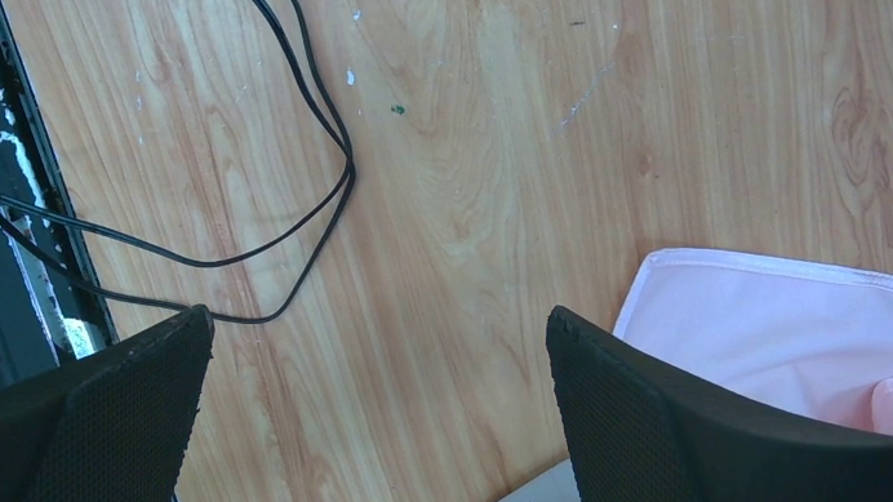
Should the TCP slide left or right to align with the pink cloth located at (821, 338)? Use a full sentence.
To grasp the pink cloth, the jaws have to slide right.
